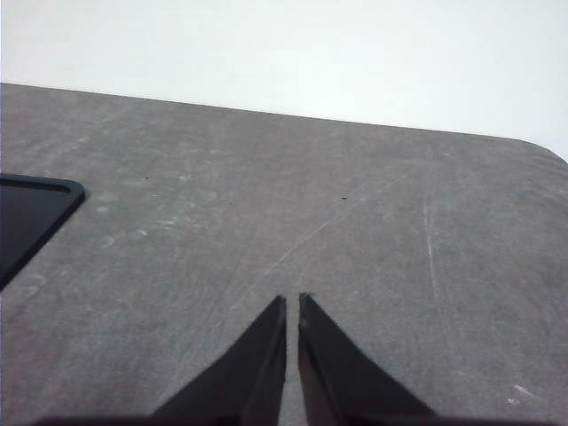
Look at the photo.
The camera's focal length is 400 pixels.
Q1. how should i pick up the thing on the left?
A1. grip it by its raised edge and lift it slowly, keeping it level.

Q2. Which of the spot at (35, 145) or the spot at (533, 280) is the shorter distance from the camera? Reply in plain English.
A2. The spot at (533, 280) is closest.

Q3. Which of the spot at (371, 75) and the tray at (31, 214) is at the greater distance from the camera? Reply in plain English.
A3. The more distant is the spot at (371, 75).

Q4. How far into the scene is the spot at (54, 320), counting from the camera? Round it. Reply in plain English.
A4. Estimated at 27 centimetres.

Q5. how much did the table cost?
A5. can't tell from the photo

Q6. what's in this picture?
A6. a mostly bare grey, scuffed surface with part of a flat black tray-like object at the left edge, a pale background behind, and dark gripper fingers at the bottom.

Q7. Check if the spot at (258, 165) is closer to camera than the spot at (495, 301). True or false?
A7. False.

